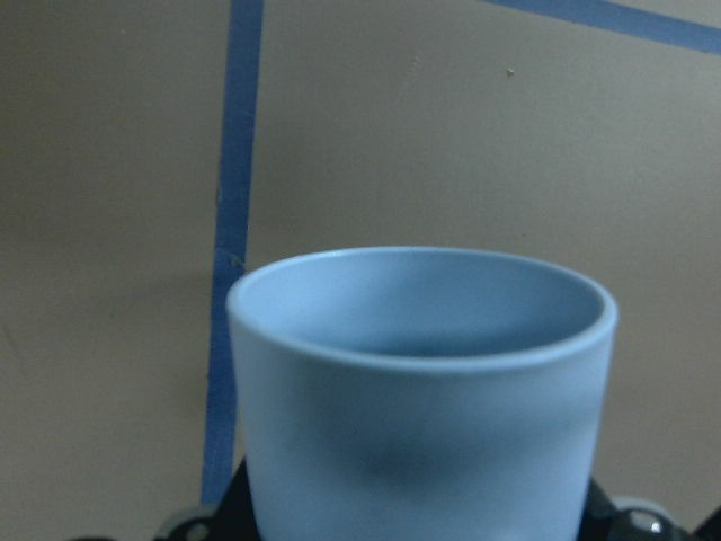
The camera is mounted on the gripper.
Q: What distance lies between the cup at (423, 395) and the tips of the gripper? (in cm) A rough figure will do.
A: It's 7 cm.
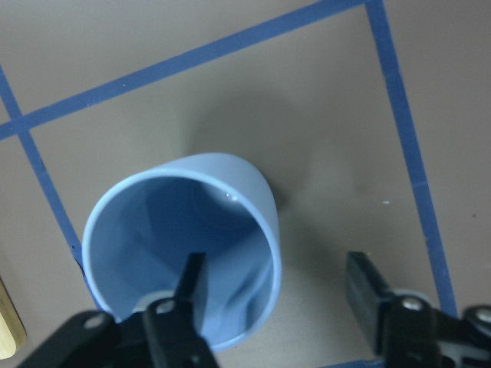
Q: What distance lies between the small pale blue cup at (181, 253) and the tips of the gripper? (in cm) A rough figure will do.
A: It's 7 cm.
